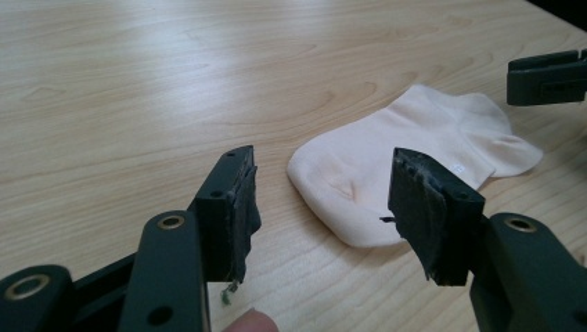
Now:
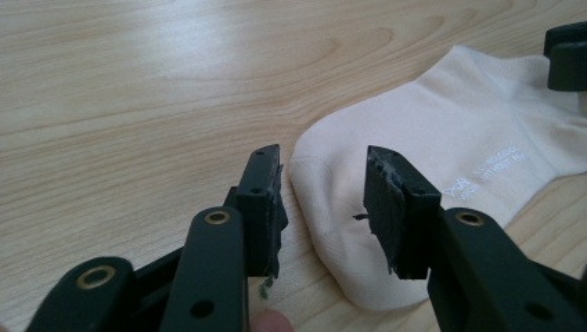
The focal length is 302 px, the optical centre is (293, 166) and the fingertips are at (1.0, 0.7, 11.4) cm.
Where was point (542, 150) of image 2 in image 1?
[481, 159]
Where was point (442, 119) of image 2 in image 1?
[408, 139]
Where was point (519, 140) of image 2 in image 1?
[464, 153]
